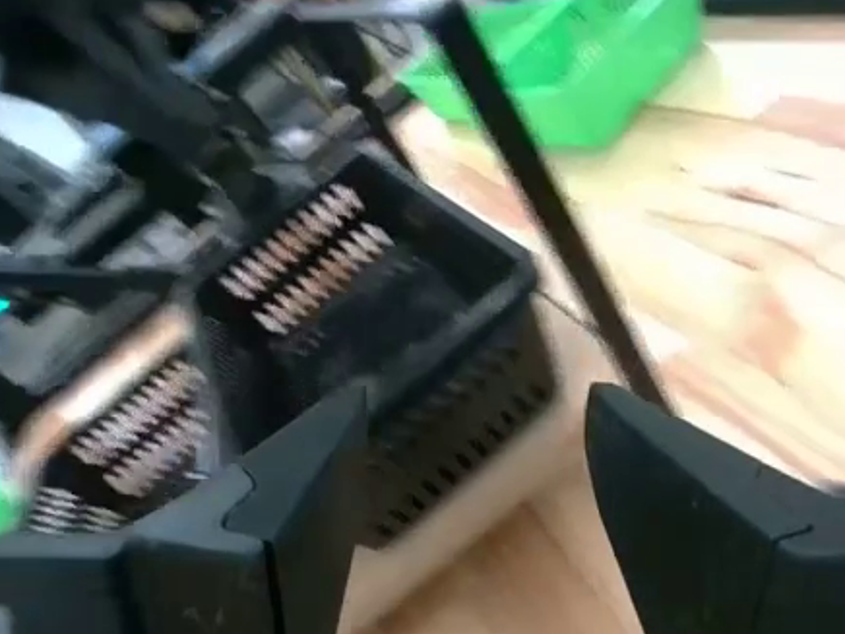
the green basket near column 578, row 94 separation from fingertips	35.7 cm
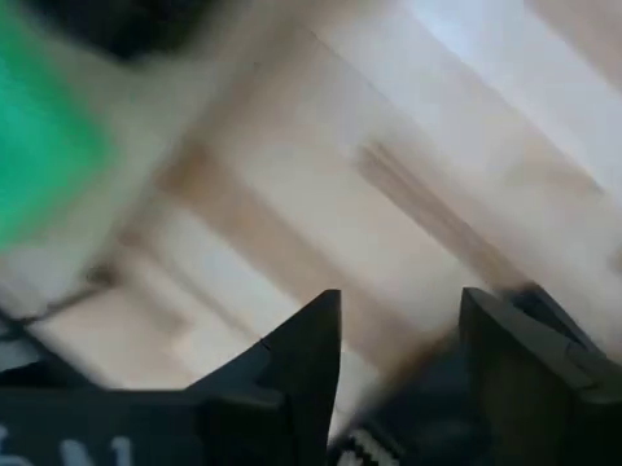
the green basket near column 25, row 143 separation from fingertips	25.2 cm
